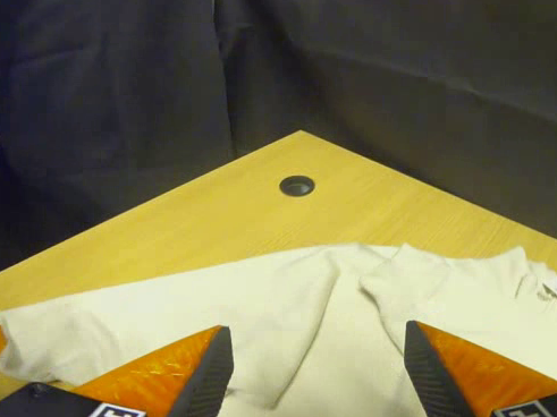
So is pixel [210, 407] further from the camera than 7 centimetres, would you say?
yes
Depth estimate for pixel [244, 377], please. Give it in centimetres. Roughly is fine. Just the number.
30
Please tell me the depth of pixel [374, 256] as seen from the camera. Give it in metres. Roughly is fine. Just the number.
0.42
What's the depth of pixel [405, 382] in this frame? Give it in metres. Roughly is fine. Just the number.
0.29
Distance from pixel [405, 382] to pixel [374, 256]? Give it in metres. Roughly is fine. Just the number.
0.18
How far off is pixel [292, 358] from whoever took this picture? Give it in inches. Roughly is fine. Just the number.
12
